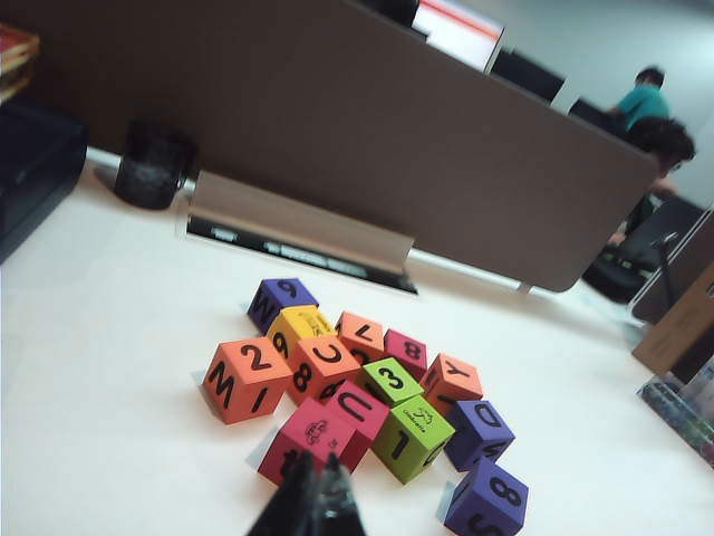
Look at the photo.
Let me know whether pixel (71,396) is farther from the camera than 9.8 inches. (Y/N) Y
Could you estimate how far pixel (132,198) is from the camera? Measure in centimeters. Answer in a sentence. The camera sees pixel (132,198) at a depth of 67.1 centimeters.
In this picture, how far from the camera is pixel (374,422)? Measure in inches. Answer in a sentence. Along the camera's viewing axis, pixel (374,422) is 17.6 inches out.
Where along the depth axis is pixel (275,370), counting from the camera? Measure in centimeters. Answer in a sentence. Seen from the camera, pixel (275,370) lies at a depth of 44.6 centimeters.
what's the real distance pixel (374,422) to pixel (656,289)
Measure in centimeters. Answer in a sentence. A string stretched from pixel (374,422) to pixel (656,289) would measure 94.5 centimeters.
